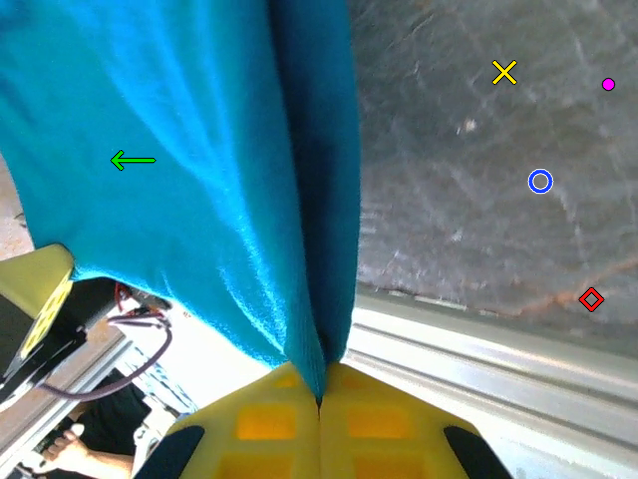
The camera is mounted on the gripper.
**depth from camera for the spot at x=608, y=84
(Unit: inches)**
Around 3.1 inches

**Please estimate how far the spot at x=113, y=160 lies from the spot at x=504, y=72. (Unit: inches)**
Around 6.8 inches

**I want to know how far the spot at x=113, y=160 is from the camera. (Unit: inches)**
Around 7.3 inches

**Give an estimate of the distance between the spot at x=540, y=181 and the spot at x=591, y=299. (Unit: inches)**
Around 1.7 inches

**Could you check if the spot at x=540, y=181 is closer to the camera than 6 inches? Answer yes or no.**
Yes

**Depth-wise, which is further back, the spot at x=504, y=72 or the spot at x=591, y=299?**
The spot at x=591, y=299

